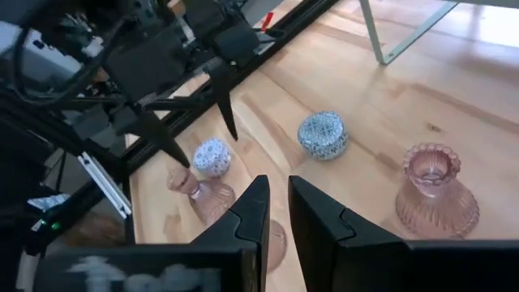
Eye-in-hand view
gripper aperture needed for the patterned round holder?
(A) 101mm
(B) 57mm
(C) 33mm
B
